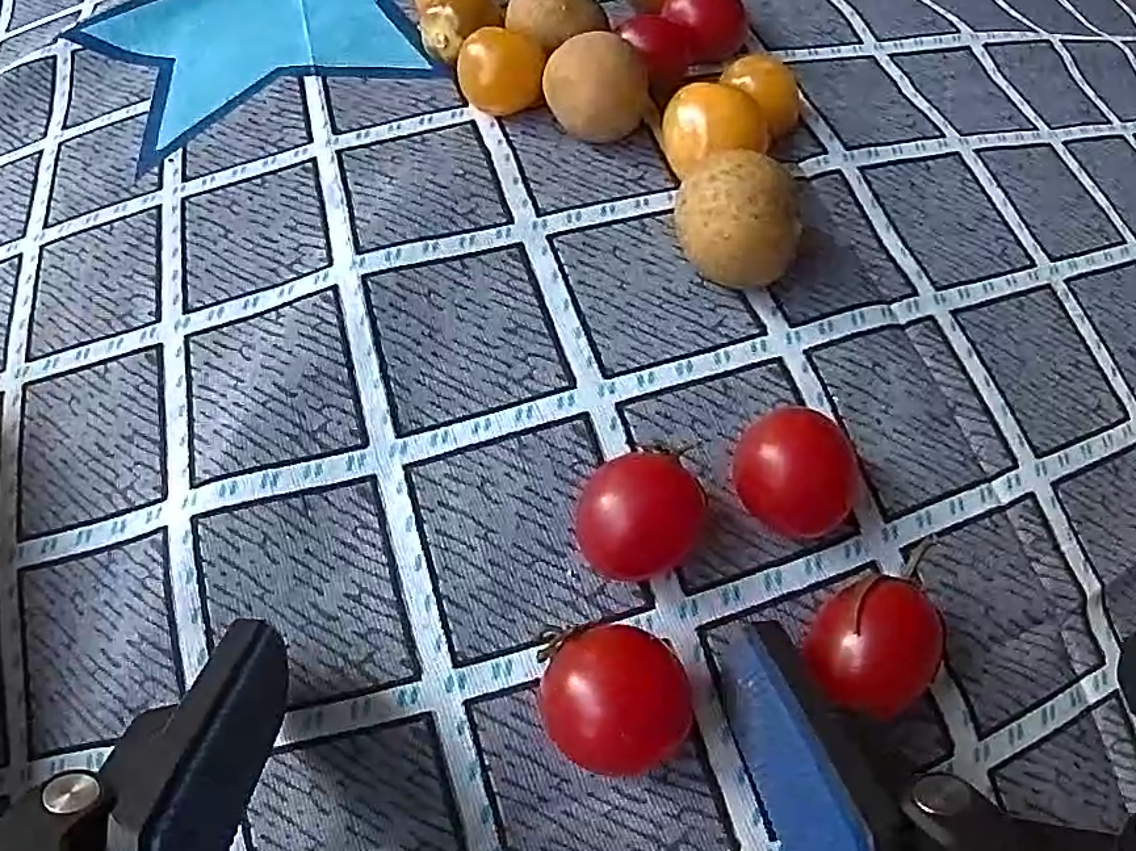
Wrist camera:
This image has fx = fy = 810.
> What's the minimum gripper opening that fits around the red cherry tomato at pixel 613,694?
2.1cm
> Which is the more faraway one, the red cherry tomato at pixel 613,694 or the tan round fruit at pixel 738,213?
the tan round fruit
